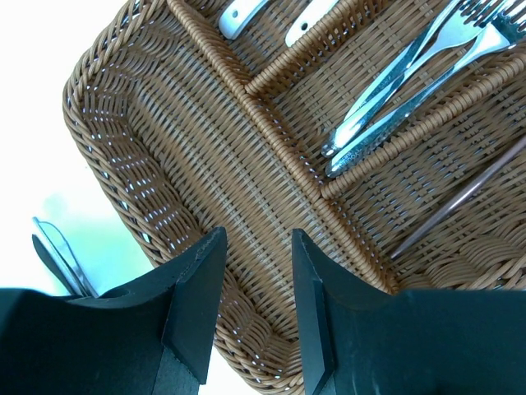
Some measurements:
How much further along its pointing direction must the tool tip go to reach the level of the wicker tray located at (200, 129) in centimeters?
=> Roughly 14.0 cm ahead of the tips.
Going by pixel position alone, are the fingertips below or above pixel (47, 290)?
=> The fingertips appear above pixel (47, 290) in the photo.
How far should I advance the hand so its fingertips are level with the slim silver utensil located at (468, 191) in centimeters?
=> Close to 6.3 cm.
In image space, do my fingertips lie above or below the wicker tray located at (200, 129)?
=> The fingertips appear below the wicker tray located at (200, 129) in the picture.
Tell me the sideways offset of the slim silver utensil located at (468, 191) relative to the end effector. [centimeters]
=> Close to 14.2 cm right.
